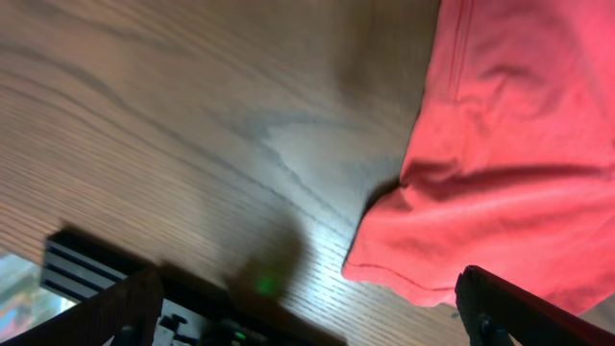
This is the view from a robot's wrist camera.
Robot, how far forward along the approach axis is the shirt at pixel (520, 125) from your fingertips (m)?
approximately 0.133 m
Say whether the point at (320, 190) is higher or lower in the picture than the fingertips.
higher
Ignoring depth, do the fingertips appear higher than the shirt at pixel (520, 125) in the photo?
no
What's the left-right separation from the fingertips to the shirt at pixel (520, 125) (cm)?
right: 14.3 cm
